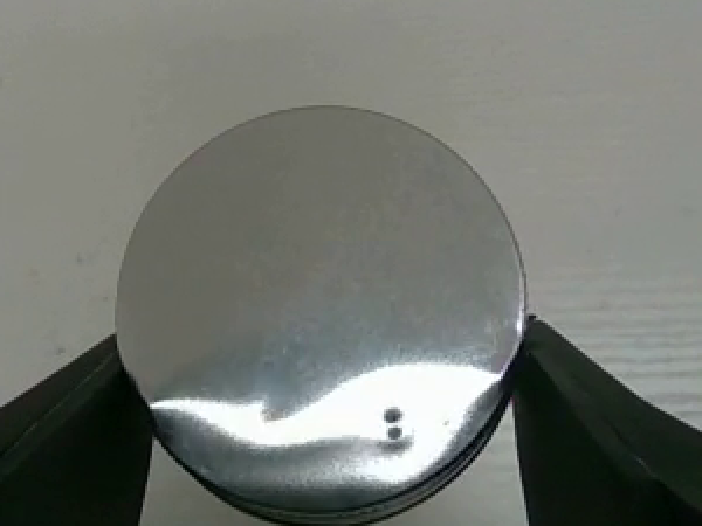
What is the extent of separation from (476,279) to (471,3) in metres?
0.197

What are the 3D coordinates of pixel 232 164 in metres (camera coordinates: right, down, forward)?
(-0.017, -0.014, 0.133)

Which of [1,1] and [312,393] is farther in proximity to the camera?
[1,1]

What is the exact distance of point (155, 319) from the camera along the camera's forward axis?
0.413ft

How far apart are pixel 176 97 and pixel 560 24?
127mm

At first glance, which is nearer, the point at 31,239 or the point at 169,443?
the point at 169,443

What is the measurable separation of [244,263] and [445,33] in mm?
191

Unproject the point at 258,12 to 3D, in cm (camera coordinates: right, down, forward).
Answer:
(-3.1, -8.4, 30.5)

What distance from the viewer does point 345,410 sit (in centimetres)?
12.0

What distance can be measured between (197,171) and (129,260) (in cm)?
1.6

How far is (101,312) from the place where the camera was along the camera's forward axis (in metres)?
0.284

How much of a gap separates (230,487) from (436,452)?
2.7 centimetres

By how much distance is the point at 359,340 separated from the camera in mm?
123

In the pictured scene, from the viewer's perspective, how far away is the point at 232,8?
0.306 m

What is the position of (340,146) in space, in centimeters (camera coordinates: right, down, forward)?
(-0.2, -1.7, 13.2)

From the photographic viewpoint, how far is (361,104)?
294 mm

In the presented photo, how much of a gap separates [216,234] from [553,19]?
20.1 centimetres

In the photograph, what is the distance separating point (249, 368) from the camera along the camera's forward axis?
123 millimetres

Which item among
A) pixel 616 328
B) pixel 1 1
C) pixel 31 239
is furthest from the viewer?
pixel 1 1

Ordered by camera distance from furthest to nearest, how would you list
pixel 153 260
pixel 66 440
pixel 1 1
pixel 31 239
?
pixel 1 1, pixel 31 239, pixel 153 260, pixel 66 440

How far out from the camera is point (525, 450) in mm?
137

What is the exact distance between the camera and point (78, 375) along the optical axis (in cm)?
12.1

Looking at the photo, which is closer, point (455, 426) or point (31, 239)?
point (455, 426)
